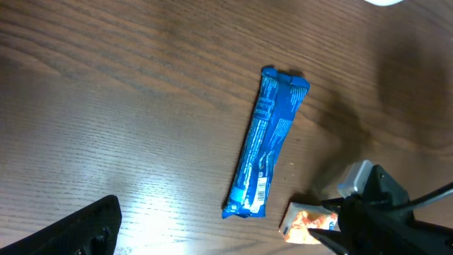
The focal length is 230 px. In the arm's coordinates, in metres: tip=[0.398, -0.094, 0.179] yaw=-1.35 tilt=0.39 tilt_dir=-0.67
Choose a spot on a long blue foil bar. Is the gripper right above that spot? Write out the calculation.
Long blue foil bar: pixel (284, 91)
Where the gripper would land: (178, 124)
Error right in the image ~ 0.119 m
Error up in the image ~ 0.039 m
Image right, in the arm's axes = (cos(yaw), sin(yaw)) = (cos(-1.35), sin(-1.35)) = (0.219, -0.976)
Image up, in the arm's axes = (-sin(yaw), cos(yaw)) = (0.976, 0.219)
Move = error right * image right + error up * image up = 0.119 * (0.219, -0.976) + 0.039 * (0.976, 0.219) = (0.064, -0.108) m
Target = tip + move = (0.398, -0.094) + (0.064, -0.108) = (0.462, -0.202) m
Length of the move = sqrt(0.064**2 + (-0.108)**2) = 0.126 m
Lined up (within 0.02 m)? 0.126 >= 0.02, so no
